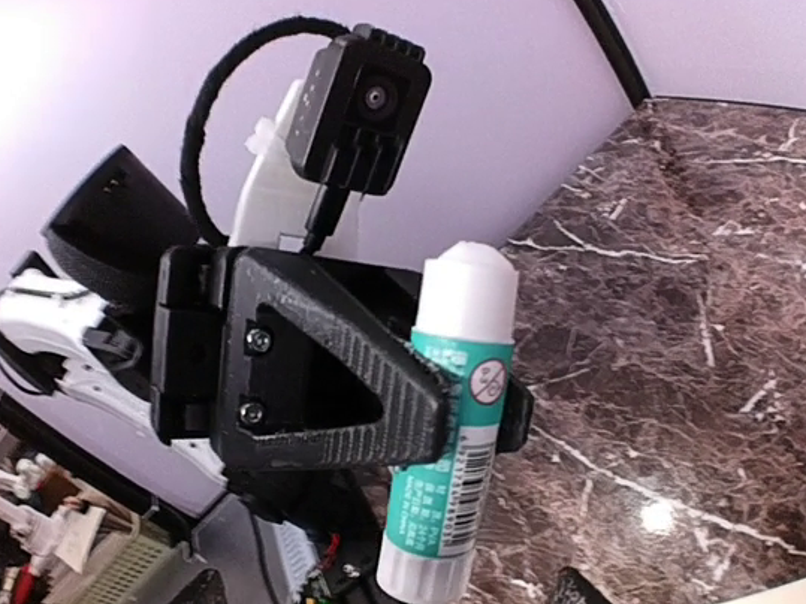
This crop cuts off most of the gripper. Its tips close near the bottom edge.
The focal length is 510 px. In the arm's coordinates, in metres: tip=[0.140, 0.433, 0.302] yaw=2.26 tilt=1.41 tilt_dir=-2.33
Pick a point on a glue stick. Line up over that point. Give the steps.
Glue stick: at (467, 298)
Spot straight below the gripper: below the picture
Error right in the picture ≈ 0.038 m
Error up in the picture ≈ 0.046 m
Picture right, in the arm's axes = (cos(yaw), sin(yaw)) = (cos(2.26), sin(2.26)) = (-0.636, 0.772)
Picture up, in the arm's axes = (-sin(yaw), cos(yaw)) = (-0.772, -0.636)
Move = error right × picture right + error up × picture up = 0.038 × (-0.636, 0.772) + 0.046 × (-0.772, -0.636) = (-0.060, 0.000) m
New position = tip + move = (0.140, 0.433) + (-0.060, 0.000) = (0.080, 0.433) m
Distance to move = √((-0.060)² + 0.000²) = 0.060 m
Lined up before the move (within 0.02 m)? 0.060 ≥ 0.02, so no
